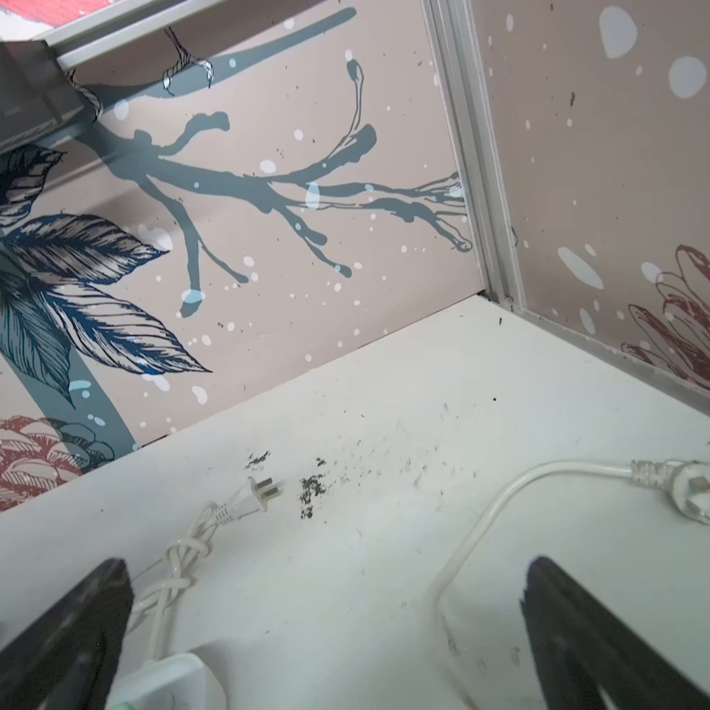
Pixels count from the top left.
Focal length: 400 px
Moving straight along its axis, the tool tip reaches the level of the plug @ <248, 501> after 19.7 cm.
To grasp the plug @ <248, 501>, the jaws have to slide left.
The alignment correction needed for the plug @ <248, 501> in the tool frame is 6.7 cm left and 18.4 cm down.
